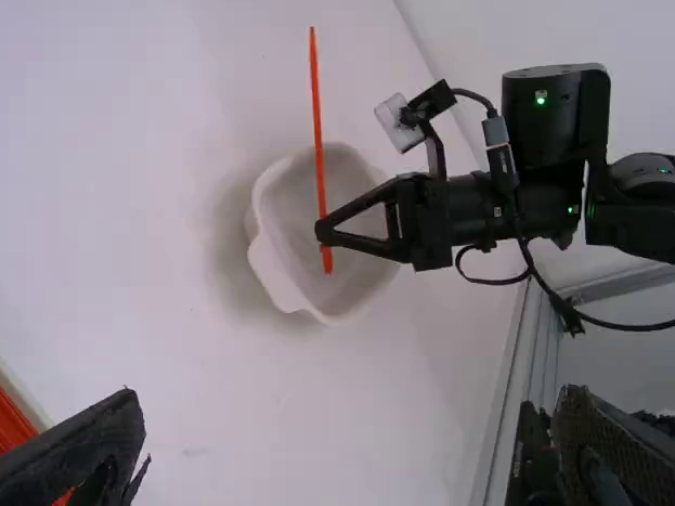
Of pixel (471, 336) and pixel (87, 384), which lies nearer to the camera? Of the two, pixel (471, 336) and pixel (87, 384), the one nearest the camera is pixel (87, 384).
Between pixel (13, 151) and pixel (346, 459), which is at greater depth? Between pixel (13, 151) and pixel (346, 459), the object deeper in the scene is pixel (346, 459).
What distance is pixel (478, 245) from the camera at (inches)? From the viewpoint of this photo, pixel (478, 245) is 13 in away.
